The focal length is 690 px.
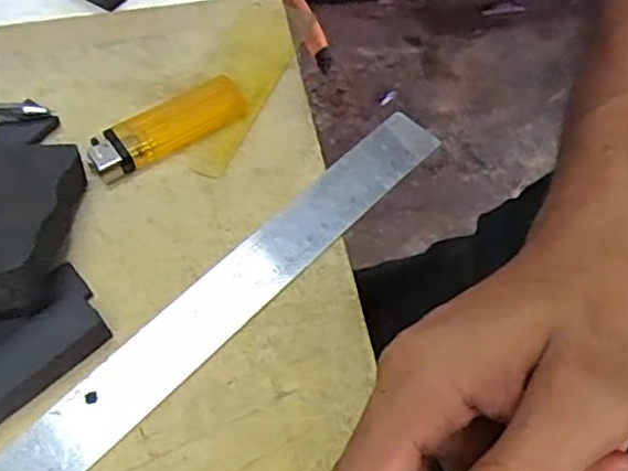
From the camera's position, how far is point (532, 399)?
0.576 feet

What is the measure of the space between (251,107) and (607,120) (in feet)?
0.590

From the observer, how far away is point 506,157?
3.953ft

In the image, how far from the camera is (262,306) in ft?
0.976

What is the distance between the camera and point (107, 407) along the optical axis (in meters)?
0.274

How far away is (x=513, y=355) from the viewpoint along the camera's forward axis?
7.14 inches

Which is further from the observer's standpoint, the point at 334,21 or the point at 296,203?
the point at 334,21

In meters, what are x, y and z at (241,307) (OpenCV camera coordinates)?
(-0.031, 0.031, 0.297)

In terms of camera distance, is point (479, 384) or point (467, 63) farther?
point (467, 63)

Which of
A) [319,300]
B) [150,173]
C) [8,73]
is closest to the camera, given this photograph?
[319,300]

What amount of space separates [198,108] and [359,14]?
1.181 m

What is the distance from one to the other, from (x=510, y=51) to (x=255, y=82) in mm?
1094

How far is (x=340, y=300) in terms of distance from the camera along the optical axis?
0.299 metres

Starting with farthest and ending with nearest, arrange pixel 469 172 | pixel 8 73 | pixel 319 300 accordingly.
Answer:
pixel 469 172 → pixel 8 73 → pixel 319 300

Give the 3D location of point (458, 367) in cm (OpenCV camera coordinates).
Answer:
(3.9, 3.5, 18.4)

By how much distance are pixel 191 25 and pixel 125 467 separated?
0.817 feet

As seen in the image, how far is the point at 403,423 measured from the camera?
0.183 meters

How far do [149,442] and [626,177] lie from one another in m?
0.197

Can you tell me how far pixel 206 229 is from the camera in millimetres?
320

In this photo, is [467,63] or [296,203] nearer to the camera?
[296,203]

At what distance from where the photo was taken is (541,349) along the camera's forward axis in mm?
180

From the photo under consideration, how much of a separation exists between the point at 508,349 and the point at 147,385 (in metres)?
0.158

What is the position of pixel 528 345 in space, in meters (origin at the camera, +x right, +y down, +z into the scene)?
(0.056, 0.029, 0.181)
